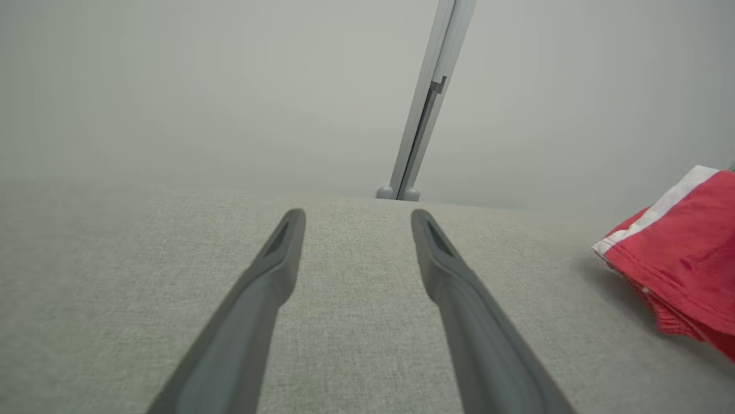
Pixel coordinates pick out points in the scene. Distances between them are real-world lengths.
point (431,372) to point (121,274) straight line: 222 millimeters
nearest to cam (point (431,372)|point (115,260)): Point (431,372)
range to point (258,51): 496 millimeters
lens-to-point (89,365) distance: 141 millimeters
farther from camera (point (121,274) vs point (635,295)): Point (635,295)
